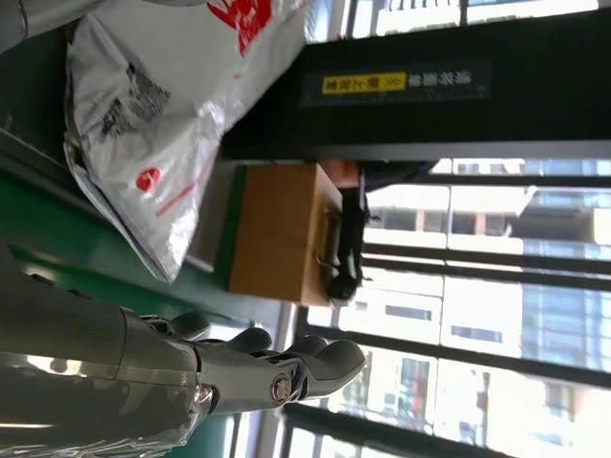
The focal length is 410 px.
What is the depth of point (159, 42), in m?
0.30
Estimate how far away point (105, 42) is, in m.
0.28
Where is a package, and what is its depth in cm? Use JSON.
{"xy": [158, 125], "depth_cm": 30.0}
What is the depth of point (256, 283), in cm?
62.1
